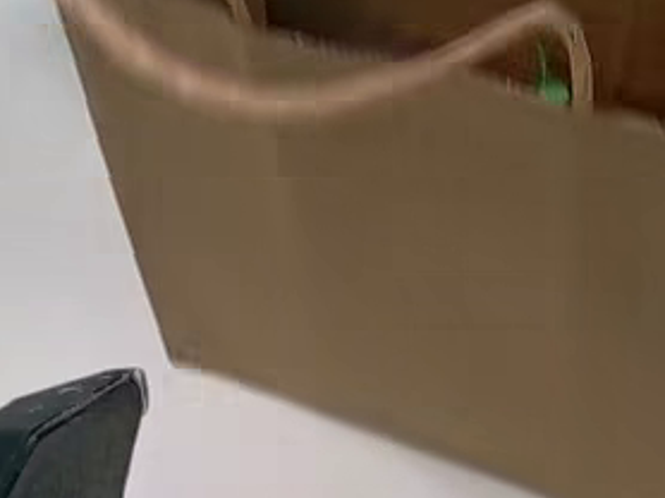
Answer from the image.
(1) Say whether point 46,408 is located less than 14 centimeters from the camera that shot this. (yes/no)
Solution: yes
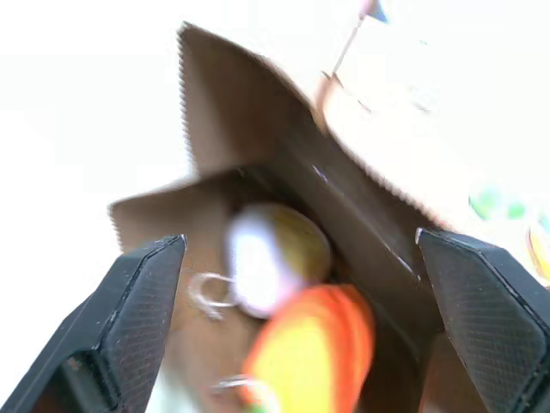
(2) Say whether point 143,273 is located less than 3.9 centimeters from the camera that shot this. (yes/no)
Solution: no
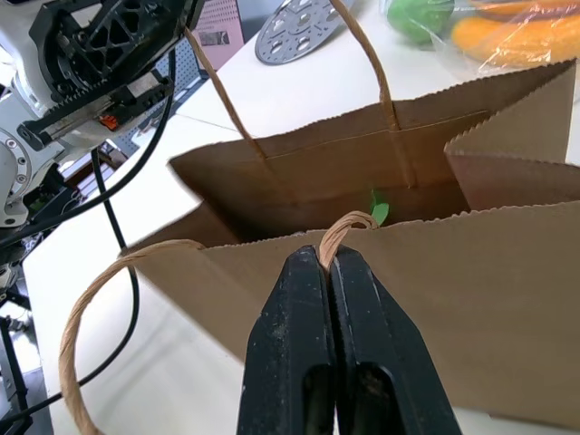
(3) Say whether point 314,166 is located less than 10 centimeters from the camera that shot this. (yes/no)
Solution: no
